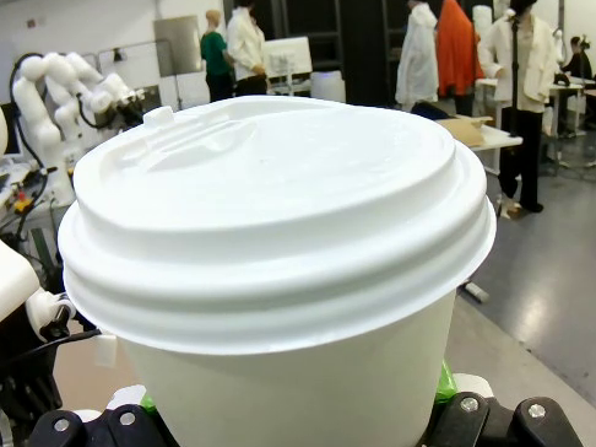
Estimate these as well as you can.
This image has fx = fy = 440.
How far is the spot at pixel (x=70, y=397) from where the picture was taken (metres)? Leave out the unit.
0.65
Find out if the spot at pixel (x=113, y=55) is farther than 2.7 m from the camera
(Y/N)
Y
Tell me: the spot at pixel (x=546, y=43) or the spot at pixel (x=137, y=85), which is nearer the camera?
spot at pixel (x=546, y=43)
